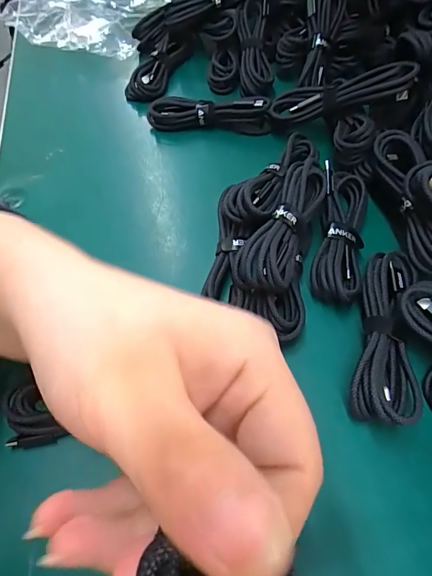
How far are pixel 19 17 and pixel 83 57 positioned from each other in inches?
3.03

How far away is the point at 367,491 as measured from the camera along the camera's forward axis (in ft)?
0.657

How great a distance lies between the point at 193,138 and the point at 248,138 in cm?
5.2

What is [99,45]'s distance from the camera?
16.40 inches

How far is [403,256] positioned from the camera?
0.254 m

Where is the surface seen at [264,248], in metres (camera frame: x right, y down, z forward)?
(0.030, -0.024, 0.227)

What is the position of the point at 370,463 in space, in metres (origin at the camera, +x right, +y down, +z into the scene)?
(0.085, 0.096, 0.206)

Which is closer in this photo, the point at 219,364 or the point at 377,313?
the point at 219,364

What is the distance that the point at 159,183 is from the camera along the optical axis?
324 mm

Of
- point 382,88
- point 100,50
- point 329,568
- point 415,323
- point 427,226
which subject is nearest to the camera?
point 329,568

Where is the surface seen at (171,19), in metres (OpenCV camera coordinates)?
(-0.047, -0.282, 0.393)

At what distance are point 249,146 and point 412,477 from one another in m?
0.283

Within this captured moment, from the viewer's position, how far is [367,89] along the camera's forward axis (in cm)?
29.4

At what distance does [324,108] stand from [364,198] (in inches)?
3.63

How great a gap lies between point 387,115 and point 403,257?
0.149 meters

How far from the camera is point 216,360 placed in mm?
99

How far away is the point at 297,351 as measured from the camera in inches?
9.50

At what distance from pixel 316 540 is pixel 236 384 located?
15.2 cm

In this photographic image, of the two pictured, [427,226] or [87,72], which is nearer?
[427,226]

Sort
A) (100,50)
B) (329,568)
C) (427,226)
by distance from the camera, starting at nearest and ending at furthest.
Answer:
(329,568) < (427,226) < (100,50)

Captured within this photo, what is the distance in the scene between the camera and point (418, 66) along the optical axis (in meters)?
0.284

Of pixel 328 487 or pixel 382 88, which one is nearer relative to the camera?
pixel 328 487

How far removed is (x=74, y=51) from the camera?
420 mm
